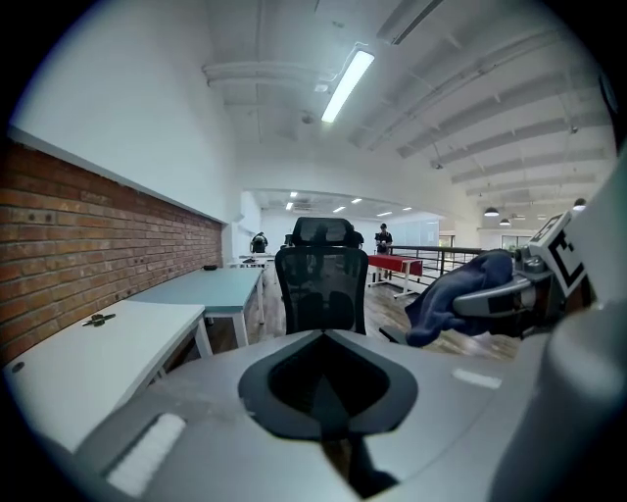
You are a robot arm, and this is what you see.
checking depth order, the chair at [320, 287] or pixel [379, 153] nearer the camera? the chair at [320, 287]
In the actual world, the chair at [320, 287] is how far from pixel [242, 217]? ~8.3 ft
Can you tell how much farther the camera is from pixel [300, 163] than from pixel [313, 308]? ~6.3 ft
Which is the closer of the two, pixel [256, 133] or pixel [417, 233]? pixel [256, 133]
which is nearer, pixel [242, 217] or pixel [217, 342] pixel [217, 342]
